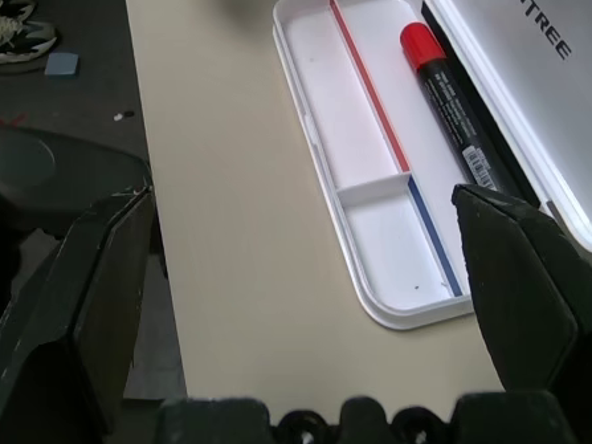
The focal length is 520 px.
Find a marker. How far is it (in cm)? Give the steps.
Pixel: (476, 154)
Edges: (441, 124), (471, 108)
Apparent span = sqrt((471 - 441)^2 + (124 - 108)^2) = 34 px
Physical span ≈ 1.6 cm
Distance from the camera = focal length * physical span / apparent span = 520 * 1.6 / 34 = 24.5 cm
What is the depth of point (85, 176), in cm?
46.3
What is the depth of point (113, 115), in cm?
126.8
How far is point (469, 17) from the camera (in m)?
0.269
